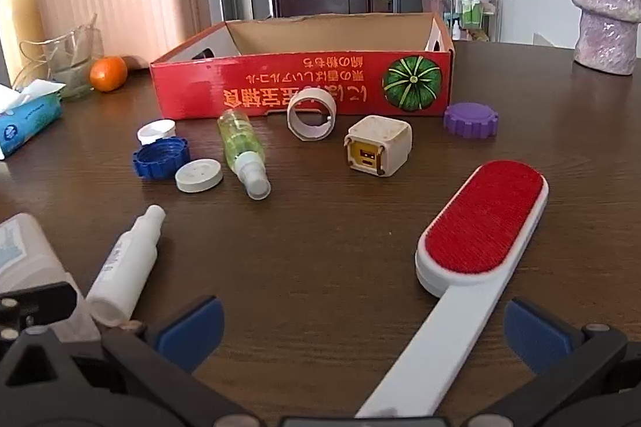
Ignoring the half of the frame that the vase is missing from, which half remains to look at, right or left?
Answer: Right.
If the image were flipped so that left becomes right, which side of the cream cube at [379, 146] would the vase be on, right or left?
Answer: Left.
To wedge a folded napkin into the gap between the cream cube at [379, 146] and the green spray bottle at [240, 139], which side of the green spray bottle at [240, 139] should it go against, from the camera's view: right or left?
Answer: Right.
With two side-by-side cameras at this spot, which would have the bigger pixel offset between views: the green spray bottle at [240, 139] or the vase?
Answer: The green spray bottle.
